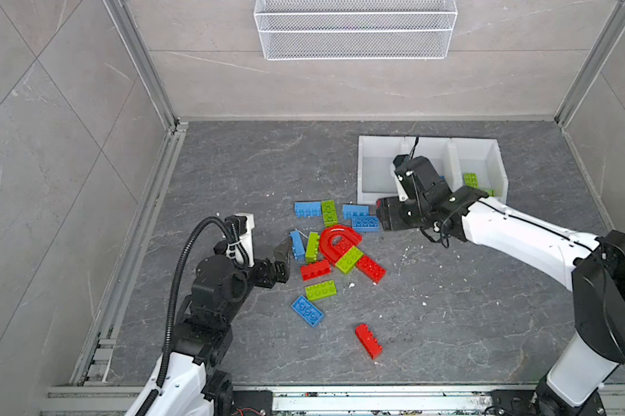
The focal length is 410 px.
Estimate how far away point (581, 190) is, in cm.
108.0
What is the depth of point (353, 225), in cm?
98.0
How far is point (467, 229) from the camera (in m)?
0.622
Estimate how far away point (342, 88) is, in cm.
118.1
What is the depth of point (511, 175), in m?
1.109
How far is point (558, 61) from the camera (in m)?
1.123
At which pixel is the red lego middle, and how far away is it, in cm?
(374, 271), 91.5 cm
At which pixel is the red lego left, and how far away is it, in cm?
(318, 268), 91.9 cm
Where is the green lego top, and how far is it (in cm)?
(329, 207), 101.7 cm
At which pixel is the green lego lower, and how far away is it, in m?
(330, 286), 0.899 m
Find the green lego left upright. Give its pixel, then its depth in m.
(312, 248), 0.938 m
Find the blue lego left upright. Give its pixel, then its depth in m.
(299, 251), 0.932 m
